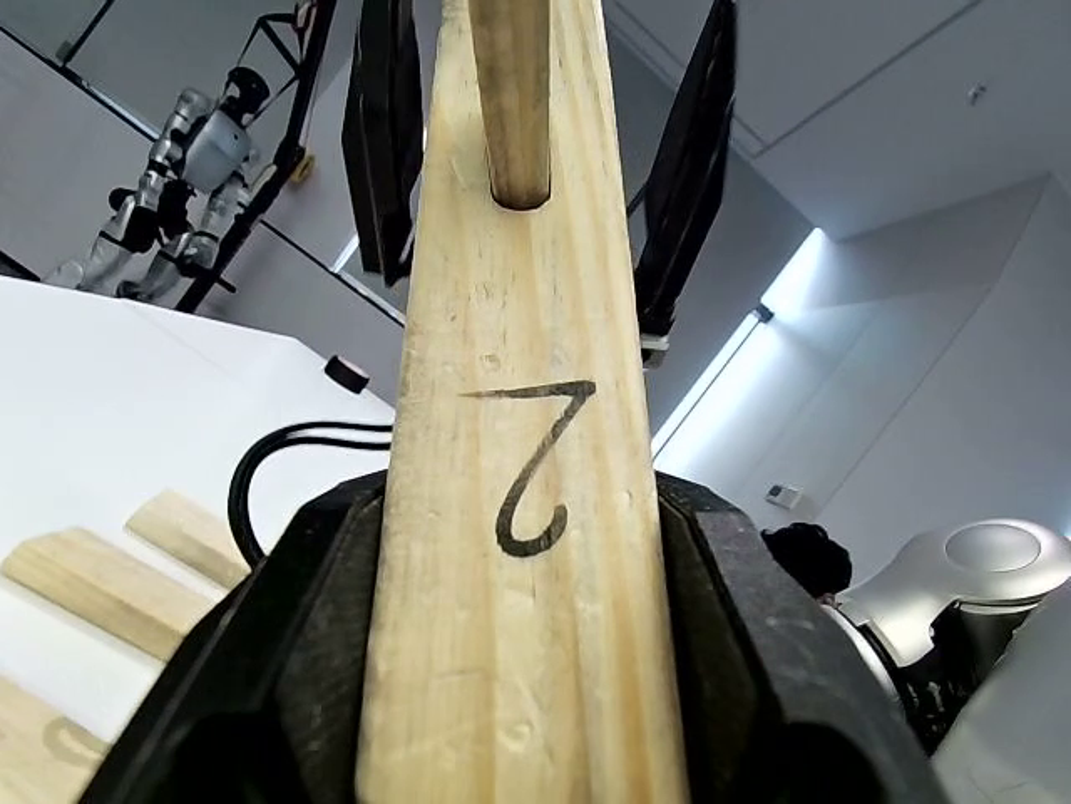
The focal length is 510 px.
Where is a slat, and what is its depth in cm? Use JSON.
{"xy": [72, 568], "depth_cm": 24.6}
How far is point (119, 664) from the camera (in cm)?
24.3
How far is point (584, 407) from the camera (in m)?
0.084
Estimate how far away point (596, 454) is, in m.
0.080
